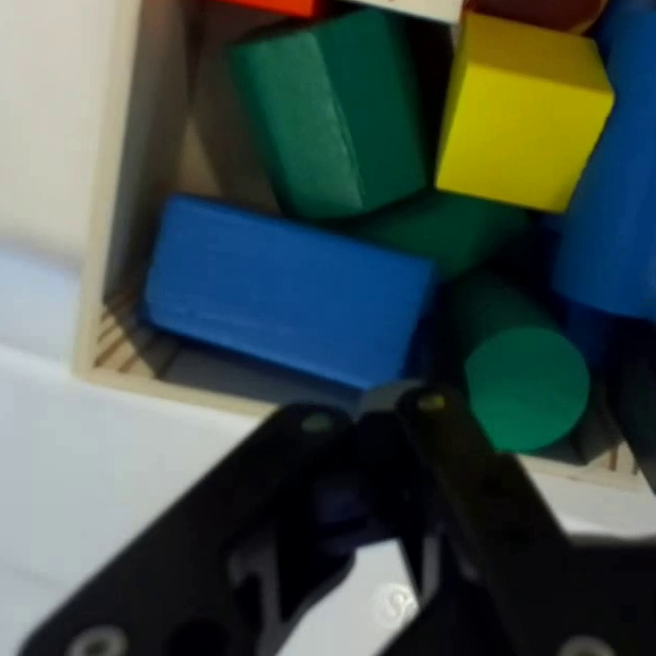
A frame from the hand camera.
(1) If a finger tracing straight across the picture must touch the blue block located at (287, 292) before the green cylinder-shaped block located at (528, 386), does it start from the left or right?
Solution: left
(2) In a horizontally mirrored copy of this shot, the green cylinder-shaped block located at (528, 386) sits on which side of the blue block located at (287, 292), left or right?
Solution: left
